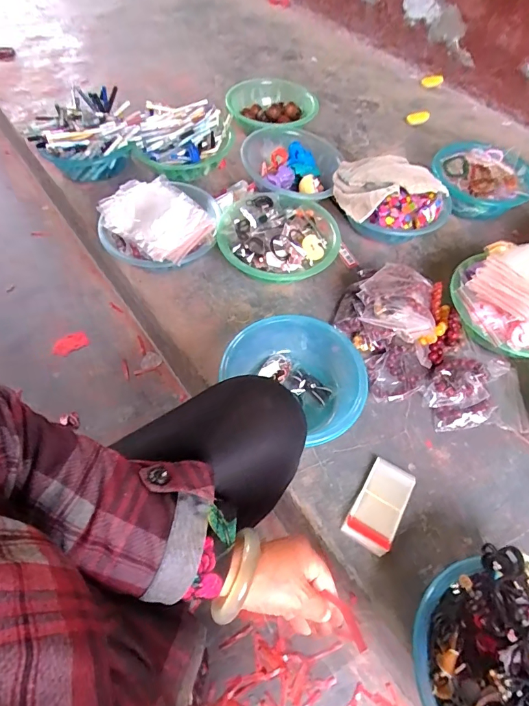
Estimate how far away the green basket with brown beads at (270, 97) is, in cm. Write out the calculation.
Opposite edges: (226, 109), (317, 98)
Physical span ≈ 24.0 cm
Apparent span = √((317 − 226)² + (109 − 98)²) = 92 px
Focal length ≈ 420 px
Distance = focal length × physical span / apparent span = 420 × 24.0 / 92 = 109.6 cm
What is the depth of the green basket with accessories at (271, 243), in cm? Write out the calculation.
Opposite edges: (215, 237), (341, 238)
Physical span ≈ 25.2 cm
Apparent span = √((341 − 215)² + (238 − 237)²) = 126 px
Distance = focal length × physical span / apparent span = 420 × 25.2 / 126 = 84.0 cm
